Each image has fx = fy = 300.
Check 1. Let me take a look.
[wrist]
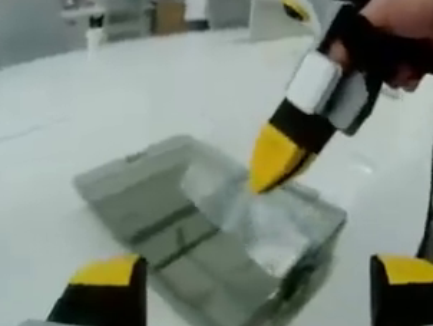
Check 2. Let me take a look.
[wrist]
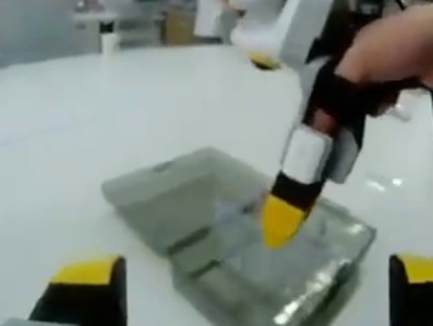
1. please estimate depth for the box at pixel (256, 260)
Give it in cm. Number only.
28.8
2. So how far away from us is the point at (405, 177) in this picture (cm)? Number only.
44.1
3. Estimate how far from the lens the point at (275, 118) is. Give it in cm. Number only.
62.1
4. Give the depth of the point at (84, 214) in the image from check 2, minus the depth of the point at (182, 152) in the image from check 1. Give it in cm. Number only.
-7.4
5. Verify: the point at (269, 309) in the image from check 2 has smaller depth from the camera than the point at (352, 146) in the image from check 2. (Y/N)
N
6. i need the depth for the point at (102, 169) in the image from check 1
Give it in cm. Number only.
32.9
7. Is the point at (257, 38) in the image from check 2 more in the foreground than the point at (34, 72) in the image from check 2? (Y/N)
Y
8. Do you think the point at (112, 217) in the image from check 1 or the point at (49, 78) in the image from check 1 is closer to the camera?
point at (112, 217) in the image from check 1
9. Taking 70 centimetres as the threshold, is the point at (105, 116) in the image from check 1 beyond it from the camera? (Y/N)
N
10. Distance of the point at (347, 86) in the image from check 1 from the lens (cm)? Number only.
16.1
